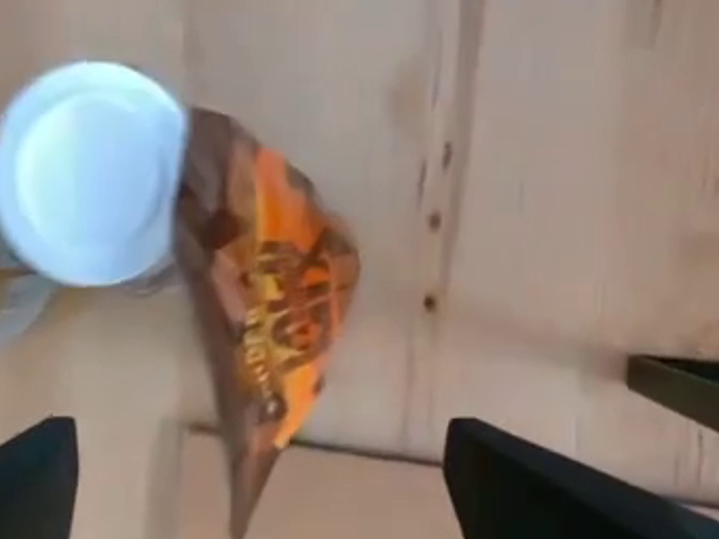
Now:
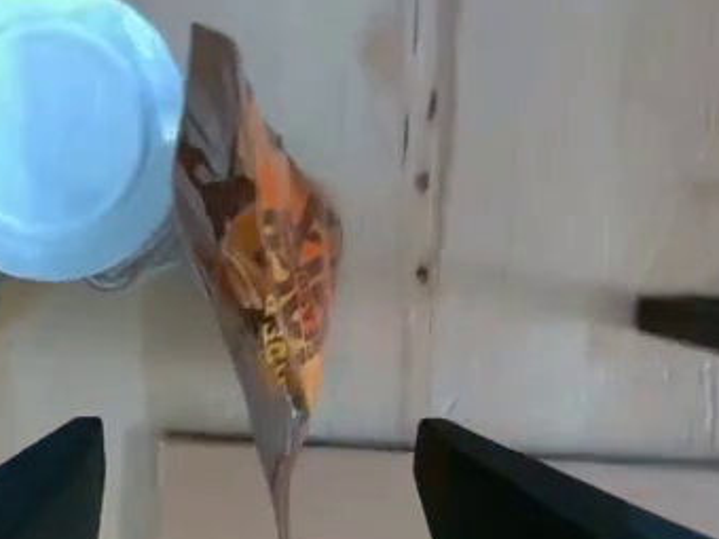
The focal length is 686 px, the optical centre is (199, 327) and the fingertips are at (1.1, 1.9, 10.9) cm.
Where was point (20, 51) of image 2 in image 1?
[77, 115]
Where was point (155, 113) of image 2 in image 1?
[167, 164]
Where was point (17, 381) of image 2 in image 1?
[74, 365]
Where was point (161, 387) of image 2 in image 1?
[192, 383]
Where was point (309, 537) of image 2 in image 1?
[309, 529]
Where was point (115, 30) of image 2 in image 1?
[146, 104]
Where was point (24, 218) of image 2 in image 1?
[69, 237]
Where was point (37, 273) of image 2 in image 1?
[77, 280]
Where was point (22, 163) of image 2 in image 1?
[72, 196]
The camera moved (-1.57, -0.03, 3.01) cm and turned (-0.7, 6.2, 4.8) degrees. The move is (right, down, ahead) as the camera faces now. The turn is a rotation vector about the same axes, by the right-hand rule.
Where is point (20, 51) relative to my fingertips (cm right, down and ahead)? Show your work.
Match in image 1: (77, 115)
Lens distortion: small
With the camera's turn undone = (77, 115) rotated by (0.7, -6.2, -4.8) degrees = (-20, 114)
Disparity in y = 114 - 51 = 63 px
Pixels from centre = 114 - 327 = -213 px
Depth = (focal length * move down - pixels from centre * move ahead) / disparity = (686 * (-0.03) - (-213) * 3.01) / 63 = (-20.58 - (-641.13)) / 63 = 620.55 / 63 = 9.8 cm
Right of the camera = (x - centre x) * depth / focal length = (20 - 199) * 9.8 / 686 = -2.6 cm
Down from the camera = (y - centre y) * depth / focal length = (51 - 327) * 9.8 / 686 = -3.9 cm
Offset = (right, down, depth) - fingertips = (-2.6, -3.9, 9.8) - (1.1, 1.9, 10.9) = (-3.7, -5.8, -1.1) cm
Between the fingers? no
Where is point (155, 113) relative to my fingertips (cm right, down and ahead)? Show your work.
Match in image 1: (167, 164)
Lens distortion: small
With the camera's turn undone = (167, 164) rotated by (0.7, -6.2, -4.8) degrees = (78, 160)
Disparity in x = 78 - 155 = -77 px
Pixels from centre = 78 - 199 = -121 px
Depth = (focal length * move right - pixels from centre * move ahead) / disparity = (686 * (-1.57) - (-121) * 3.01) / (-77) = (-1077.02 - (-364.21)) / (-77) = -712.81 / (-77) = 9.3 cm
Right of the camera = (x - centre x) * depth / focal length = (155 - 199) * 9.3 / 686 = -0.6 cm
Down from the camera = (y - centre y) * depth / focal length = (113 - 327) * 9.3 / 686 = -2.9 cm
Offset = (right, down, depth) - fingertips = (-0.6, -2.9, 9.3) - (1.1, 1.9, 10.9) = (-1.7, -4.8, -1.6) cm
Between the fingers? no
